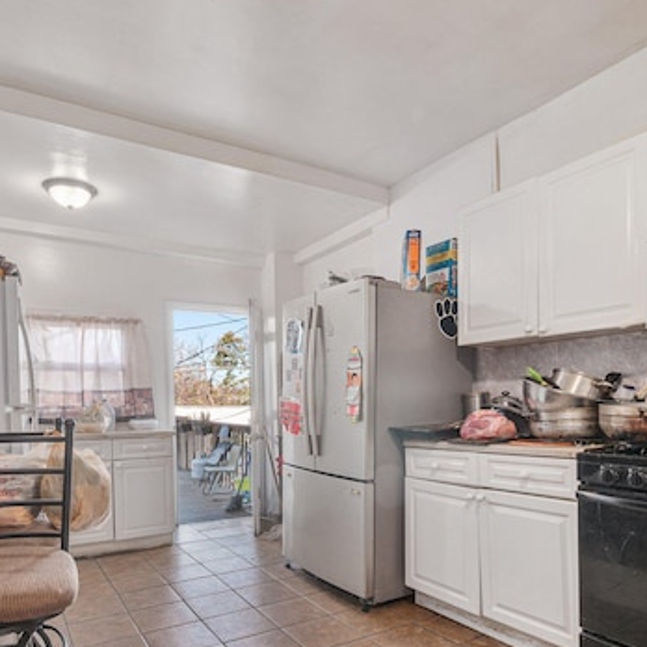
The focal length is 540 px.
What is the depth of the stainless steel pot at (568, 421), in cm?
236.1
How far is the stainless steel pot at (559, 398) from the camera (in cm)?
243.0
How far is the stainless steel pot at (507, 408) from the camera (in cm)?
279.7
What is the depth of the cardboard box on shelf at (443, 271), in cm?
323.6
